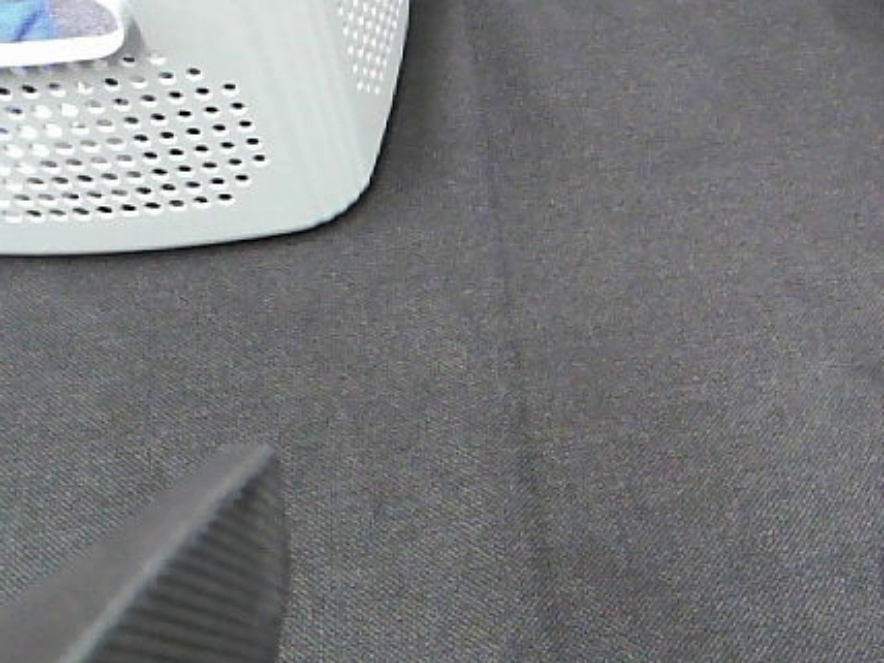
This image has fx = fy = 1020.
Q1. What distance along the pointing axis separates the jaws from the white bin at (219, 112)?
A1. Estimated 0.294 m.

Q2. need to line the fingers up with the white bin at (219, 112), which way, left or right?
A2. Confirmed: left.

